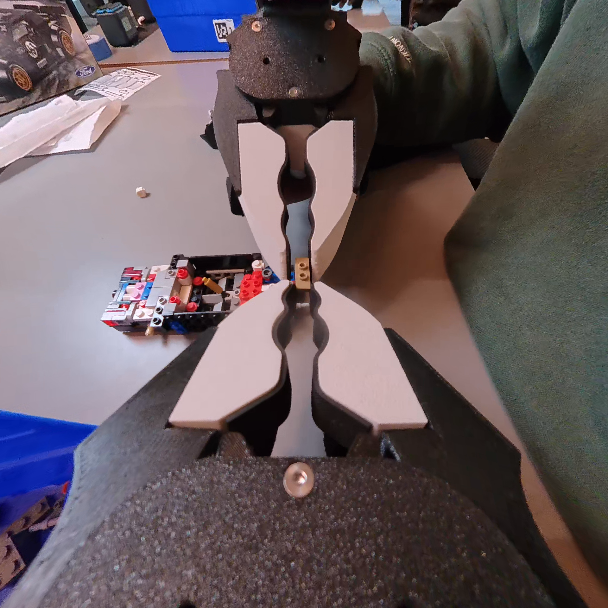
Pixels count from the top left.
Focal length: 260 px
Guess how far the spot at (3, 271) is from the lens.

~235 millimetres

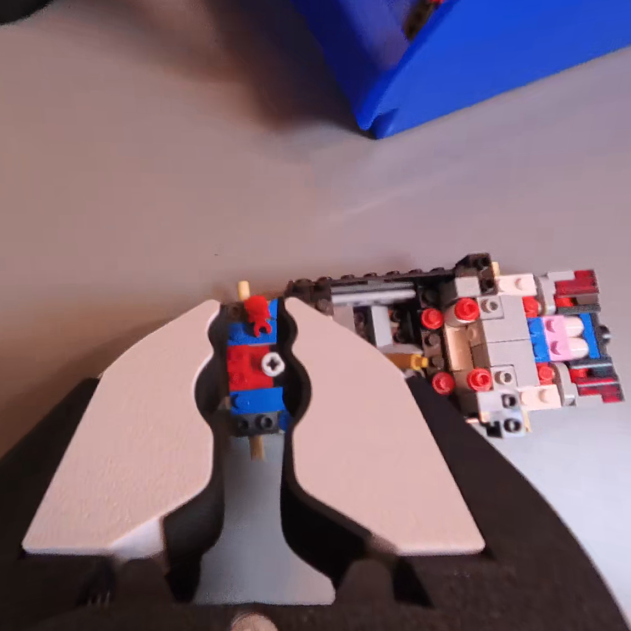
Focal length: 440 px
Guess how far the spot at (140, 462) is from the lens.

~71 millimetres

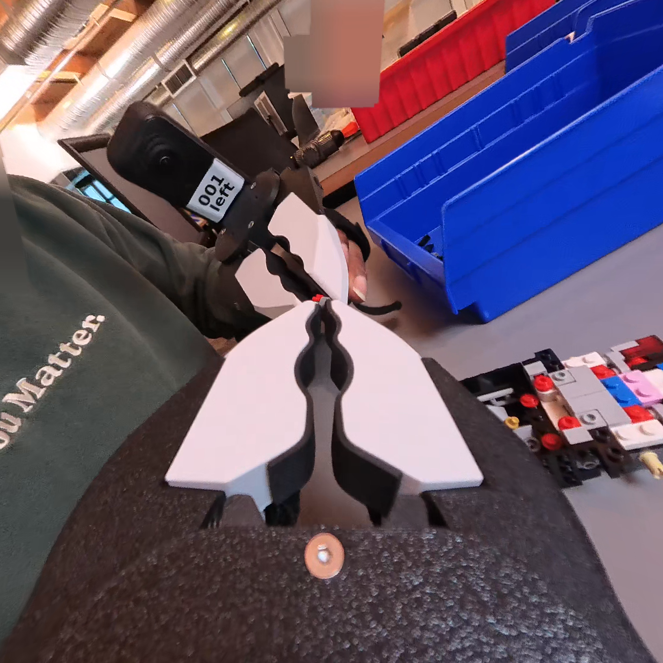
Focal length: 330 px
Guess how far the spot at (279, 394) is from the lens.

~83 millimetres

